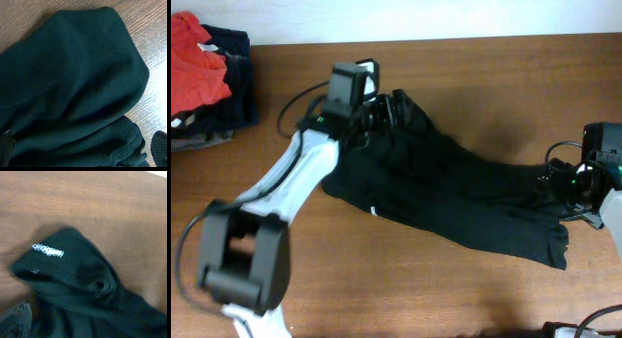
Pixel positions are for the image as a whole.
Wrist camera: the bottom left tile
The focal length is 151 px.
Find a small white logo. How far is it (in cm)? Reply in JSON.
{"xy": [48, 251], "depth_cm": 20.2}
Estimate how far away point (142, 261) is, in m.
0.311
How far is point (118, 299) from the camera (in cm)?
23.5
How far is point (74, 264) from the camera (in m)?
0.215
